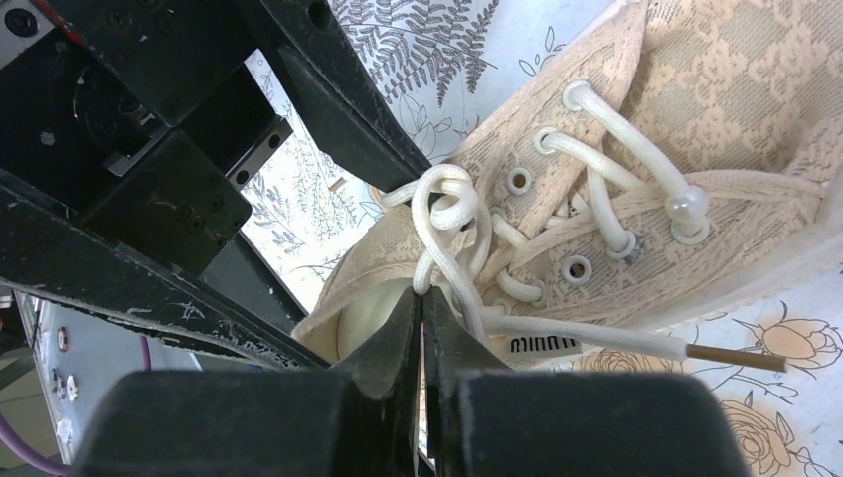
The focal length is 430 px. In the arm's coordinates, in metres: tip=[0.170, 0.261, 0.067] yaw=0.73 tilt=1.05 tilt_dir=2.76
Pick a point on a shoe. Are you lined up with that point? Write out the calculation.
Shoe: at (742, 74)
Going straight down, the gripper lands at: (508, 284)
Offset right in the image ≈ 0.090 m
Offset up in the image ≈ 0.063 m
Image right, in the arm's axes = (cos(yaw), sin(yaw)) = (cos(0.73), sin(0.73)) = (0.745, 0.667)
Image up, in the arm's axes = (-sin(yaw), cos(yaw)) = (-0.667, 0.745)
Move = offset right · image right + offset up · image up = 0.090 · (0.745, 0.667) + 0.063 · (-0.667, 0.745) = (0.025, 0.107) m
Target = tip + move = (0.170, 0.261) + (0.025, 0.107) = (0.195, 0.368) m
Length of the move = √(0.025² + 0.107²) = 0.110 m
Lined up (within 0.02 m)? 0.110 ≥ 0.02, so no
